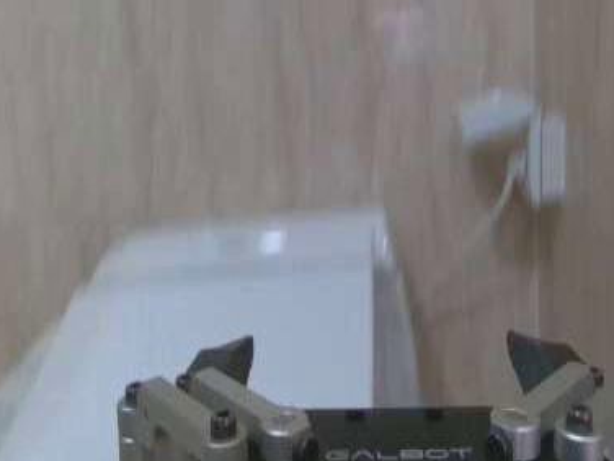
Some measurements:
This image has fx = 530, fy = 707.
### Compute the depth of the surface at x=38, y=30 in camera coordinates. Answer in a sentence.
The surface at x=38, y=30 has a depth from the camera of 87.2 centimetres.

### Camera distance of the surface at x=338, y=129? Answer in a sentence.
From the lens, the surface at x=338, y=129 is about 85.1 centimetres away.

### Quick one: depth of the surface at x=431, y=74? Answer in a sentence.
Seen from the camera, the surface at x=431, y=74 lies at a depth of 82.0 centimetres.

### From the camera, how far is the surface at x=258, y=129? Answer in a sentence.
The image puts the surface at x=258, y=129 at a depth of 86.4 centimetres.

### How far off is the surface at x=539, y=44 from whoever took this picture? Answer in a sentence.
The distance between the lens and the surface at x=539, y=44 is 77.4 centimetres.

